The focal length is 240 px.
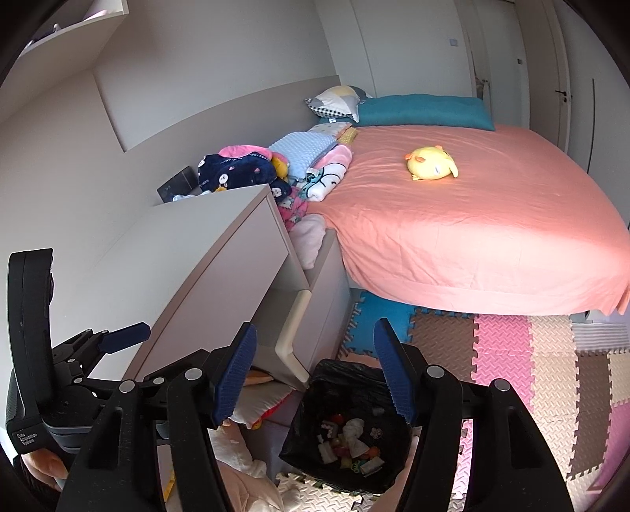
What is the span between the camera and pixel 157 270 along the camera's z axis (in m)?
0.35

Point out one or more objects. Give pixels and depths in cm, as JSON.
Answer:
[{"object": "desk", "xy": [210, 289], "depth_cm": 35.0}, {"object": "nightstand", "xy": [327, 283], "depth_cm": 79.5}]

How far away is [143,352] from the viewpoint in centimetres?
23.6

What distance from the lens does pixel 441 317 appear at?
93.1cm

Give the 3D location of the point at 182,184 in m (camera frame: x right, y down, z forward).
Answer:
(-0.491, -0.298, 0.761)

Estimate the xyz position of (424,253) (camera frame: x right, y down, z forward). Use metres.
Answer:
(0.371, -0.042, 0.764)

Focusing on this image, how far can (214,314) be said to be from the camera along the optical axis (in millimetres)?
361

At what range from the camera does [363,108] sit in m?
1.58

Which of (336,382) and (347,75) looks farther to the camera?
(347,75)

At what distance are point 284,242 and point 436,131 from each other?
144.7 centimetres

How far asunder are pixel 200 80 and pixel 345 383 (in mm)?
1316

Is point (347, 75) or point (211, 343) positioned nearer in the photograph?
point (211, 343)

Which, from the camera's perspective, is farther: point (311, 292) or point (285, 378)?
point (285, 378)

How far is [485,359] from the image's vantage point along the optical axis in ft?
2.38

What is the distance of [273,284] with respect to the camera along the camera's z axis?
67.7cm

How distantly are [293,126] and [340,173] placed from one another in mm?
733

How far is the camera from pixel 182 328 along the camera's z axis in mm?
301

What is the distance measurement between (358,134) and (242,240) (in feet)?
4.73
